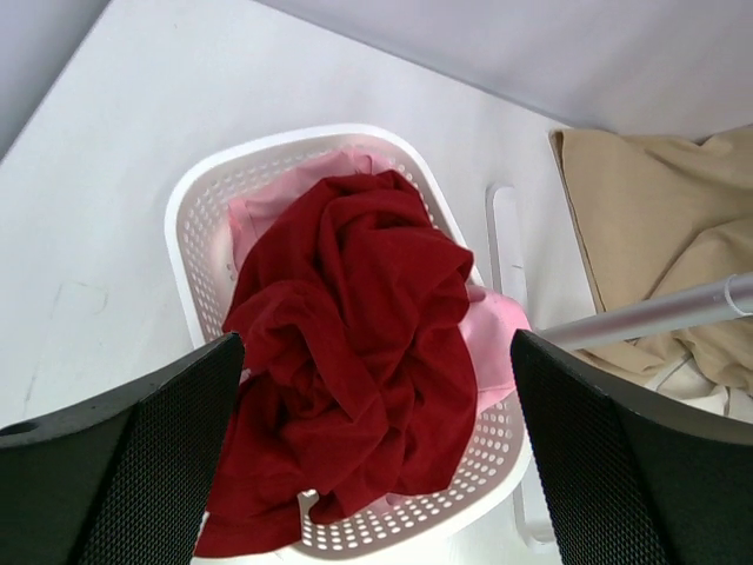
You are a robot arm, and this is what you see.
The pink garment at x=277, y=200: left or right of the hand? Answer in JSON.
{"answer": "left"}
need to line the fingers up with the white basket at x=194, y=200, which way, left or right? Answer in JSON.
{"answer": "left"}
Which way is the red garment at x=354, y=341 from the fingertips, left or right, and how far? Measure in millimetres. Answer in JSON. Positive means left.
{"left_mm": 17}
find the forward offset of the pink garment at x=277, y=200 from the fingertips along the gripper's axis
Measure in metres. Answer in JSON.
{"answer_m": 0.270}
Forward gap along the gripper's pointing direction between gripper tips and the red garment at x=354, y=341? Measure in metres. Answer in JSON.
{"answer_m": 0.106}
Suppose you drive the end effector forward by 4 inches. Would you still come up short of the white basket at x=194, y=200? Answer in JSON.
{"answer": true}
